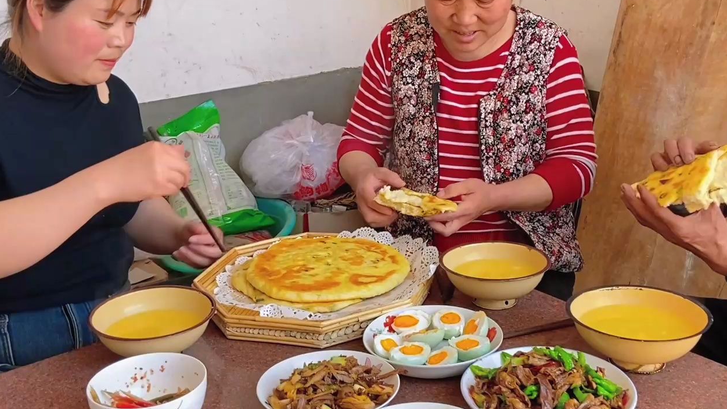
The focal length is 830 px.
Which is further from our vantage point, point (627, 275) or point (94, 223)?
point (627, 275)

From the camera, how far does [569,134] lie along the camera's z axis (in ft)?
7.13

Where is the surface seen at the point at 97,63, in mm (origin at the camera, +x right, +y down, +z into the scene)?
(-552, -293, 1751)

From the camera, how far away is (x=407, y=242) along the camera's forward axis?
6.34 feet

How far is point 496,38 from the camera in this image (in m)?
2.20

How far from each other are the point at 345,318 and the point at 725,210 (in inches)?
41.9

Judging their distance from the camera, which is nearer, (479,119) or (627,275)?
(479,119)

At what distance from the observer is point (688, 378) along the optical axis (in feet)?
4.55

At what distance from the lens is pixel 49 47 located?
1722 mm

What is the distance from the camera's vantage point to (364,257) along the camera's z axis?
1802mm

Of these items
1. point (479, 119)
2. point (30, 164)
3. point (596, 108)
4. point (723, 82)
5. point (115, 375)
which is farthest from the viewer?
point (596, 108)

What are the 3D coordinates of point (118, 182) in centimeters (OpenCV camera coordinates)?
(-43, -4, 150)

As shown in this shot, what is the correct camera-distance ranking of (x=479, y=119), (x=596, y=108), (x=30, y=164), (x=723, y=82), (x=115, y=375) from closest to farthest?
(x=115, y=375) → (x=30, y=164) → (x=479, y=119) → (x=723, y=82) → (x=596, y=108)

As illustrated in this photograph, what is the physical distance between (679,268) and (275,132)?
1788 millimetres

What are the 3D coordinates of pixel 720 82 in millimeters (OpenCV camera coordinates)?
(1170, -400, 2677)

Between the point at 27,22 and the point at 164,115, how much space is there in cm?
182

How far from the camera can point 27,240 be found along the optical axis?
1.46 m

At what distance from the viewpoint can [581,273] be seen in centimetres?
313

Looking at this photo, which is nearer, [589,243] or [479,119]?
[479,119]

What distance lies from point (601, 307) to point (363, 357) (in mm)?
461

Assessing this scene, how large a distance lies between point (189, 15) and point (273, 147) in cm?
66

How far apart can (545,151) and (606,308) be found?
77 cm

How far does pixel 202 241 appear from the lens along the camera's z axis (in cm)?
194
